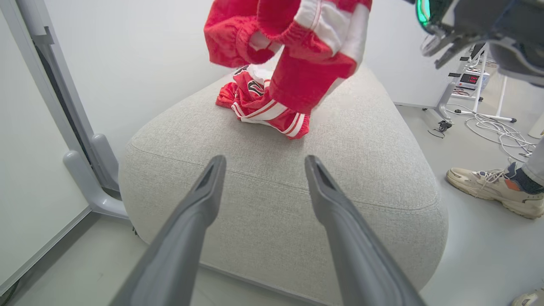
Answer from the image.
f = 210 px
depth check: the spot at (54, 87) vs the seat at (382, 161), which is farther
The spot at (54, 87).
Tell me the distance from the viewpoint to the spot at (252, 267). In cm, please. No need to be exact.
Approx. 35 centimeters.
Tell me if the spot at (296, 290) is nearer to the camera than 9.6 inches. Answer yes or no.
No.
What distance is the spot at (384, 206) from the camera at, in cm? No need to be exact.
Approx. 26 centimeters.
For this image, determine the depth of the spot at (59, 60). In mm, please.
Approx. 427 millimeters.
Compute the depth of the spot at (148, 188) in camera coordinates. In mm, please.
Approx. 334 millimeters.
